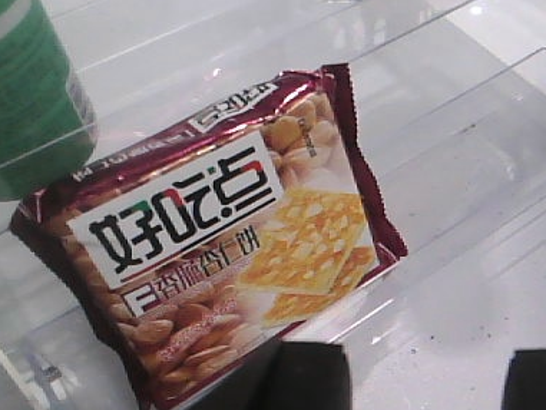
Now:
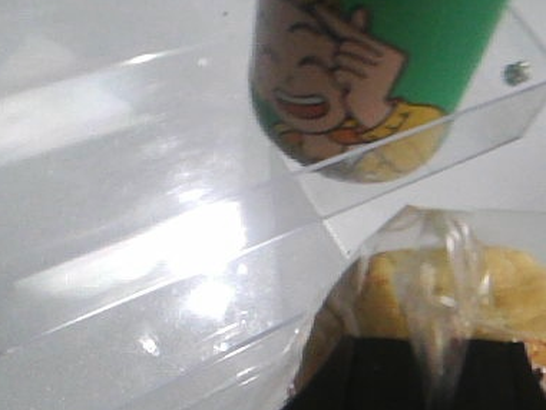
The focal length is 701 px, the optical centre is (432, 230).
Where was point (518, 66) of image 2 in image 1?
out of view
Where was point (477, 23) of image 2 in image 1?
out of view
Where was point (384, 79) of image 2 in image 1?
out of view
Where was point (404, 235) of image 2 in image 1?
out of view
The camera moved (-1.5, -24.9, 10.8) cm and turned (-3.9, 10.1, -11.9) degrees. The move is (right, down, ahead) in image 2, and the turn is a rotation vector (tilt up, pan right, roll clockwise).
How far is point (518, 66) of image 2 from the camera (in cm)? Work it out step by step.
Match in image 1: out of view, so can't triangulate
Depth ~ 54.9 cm
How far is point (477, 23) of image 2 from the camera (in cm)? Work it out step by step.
Match in image 1: out of view, so can't triangulate
Depth ~ 16.5 cm
